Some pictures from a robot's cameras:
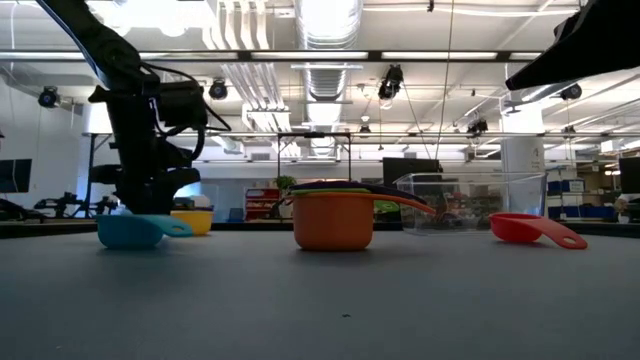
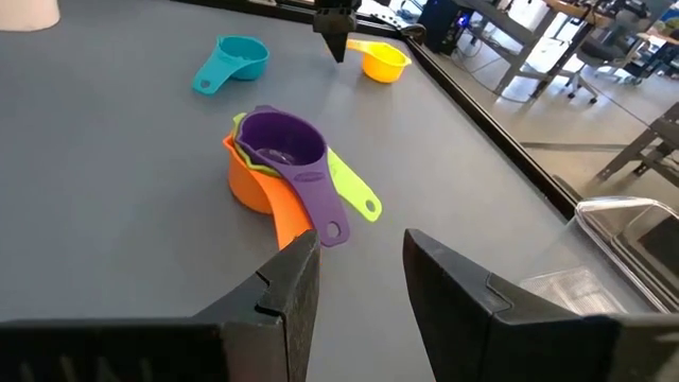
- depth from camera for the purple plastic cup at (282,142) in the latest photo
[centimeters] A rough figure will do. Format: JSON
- {"answer_cm": 32}
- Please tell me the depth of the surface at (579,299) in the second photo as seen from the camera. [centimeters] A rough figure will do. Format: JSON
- {"answer_cm": 36}
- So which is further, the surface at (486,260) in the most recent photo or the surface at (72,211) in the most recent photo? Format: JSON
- {"answer": "surface at (486,260) in the most recent photo"}
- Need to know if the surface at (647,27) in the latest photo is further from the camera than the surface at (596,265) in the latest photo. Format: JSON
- {"answer": true}
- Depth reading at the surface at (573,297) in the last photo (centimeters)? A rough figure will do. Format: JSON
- {"answer_cm": 36}
